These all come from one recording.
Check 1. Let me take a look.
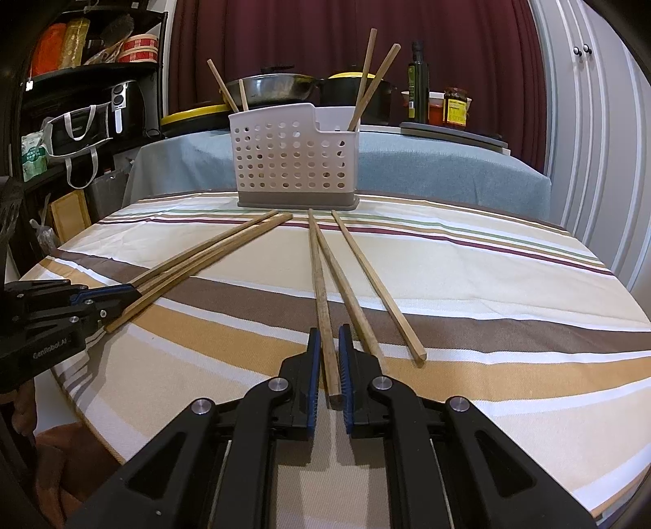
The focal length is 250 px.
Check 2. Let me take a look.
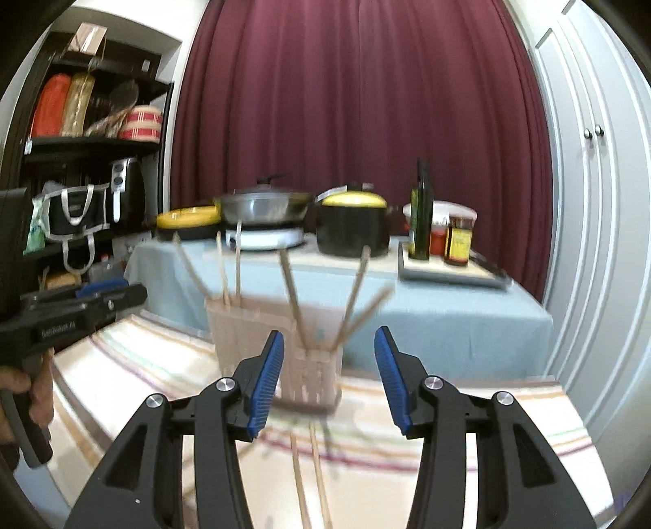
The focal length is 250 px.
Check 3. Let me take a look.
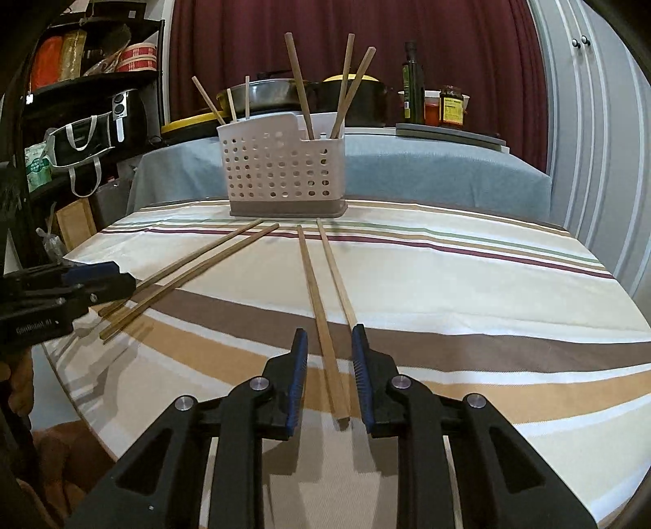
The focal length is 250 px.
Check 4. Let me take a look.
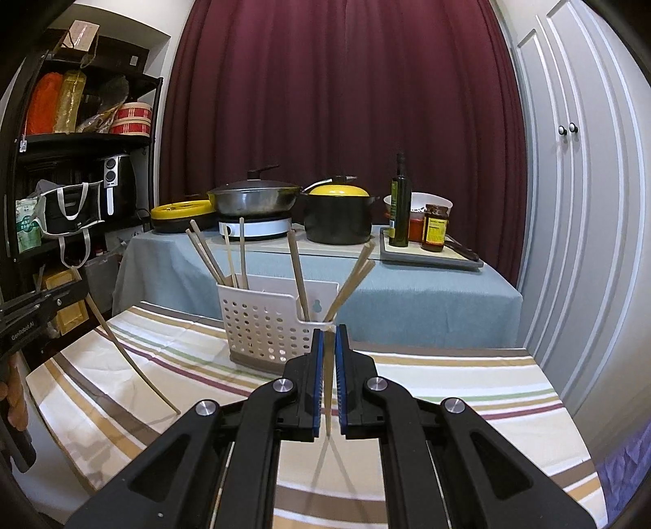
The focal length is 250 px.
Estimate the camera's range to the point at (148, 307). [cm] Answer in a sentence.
The distance from the camera to the point at (148, 307) comes out to 56.4 cm.

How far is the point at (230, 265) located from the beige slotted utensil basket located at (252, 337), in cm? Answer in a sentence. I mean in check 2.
The vector from the point at (230, 265) to the beige slotted utensil basket located at (252, 337) has a length of 41.4 cm.

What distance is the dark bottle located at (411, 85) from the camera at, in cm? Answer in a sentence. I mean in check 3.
Looking through the camera, the dark bottle located at (411, 85) is about 49.5 cm away.

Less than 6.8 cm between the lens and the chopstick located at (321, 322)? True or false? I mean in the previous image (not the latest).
false

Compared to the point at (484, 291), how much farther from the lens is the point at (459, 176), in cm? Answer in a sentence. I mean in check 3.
Subtracting the depth of the point at (484, 291) from that of the point at (459, 176) gives 26.8 cm.

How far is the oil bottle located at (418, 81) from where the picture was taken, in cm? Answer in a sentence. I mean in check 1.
From where the picture was taken, the oil bottle located at (418, 81) is about 49.0 cm away.

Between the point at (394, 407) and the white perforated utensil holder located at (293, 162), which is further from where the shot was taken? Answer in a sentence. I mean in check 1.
From the camera's viewpoint, the farther of the white perforated utensil holder located at (293, 162) and the point at (394, 407) is the white perforated utensil holder located at (293, 162).

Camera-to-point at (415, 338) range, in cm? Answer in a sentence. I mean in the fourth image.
In camera coordinates, the point at (415, 338) has a depth of 57.1 cm.

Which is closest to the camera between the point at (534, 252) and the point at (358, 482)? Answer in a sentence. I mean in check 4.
Comparing the point at (534, 252) and the point at (358, 482), the smaller distance from the camera belongs to the point at (358, 482).

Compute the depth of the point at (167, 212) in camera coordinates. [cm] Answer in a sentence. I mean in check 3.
Relative to the camera, the point at (167, 212) sits at a depth of 46.1 cm.

